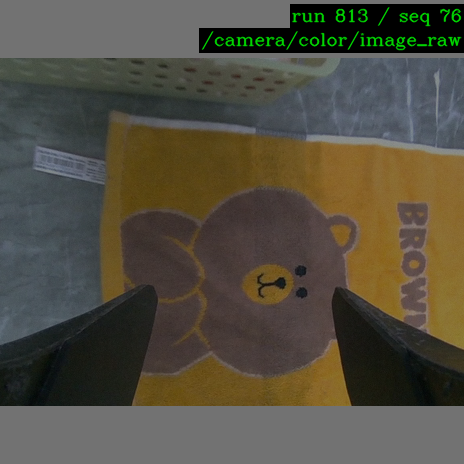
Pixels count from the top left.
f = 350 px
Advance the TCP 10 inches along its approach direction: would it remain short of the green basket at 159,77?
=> no
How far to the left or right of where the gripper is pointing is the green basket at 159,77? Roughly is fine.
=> Roughly 2 inches to the left for the green basket at 159,77.
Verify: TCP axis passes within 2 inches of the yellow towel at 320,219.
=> no
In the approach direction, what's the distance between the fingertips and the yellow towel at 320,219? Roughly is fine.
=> Close to 5 inches.
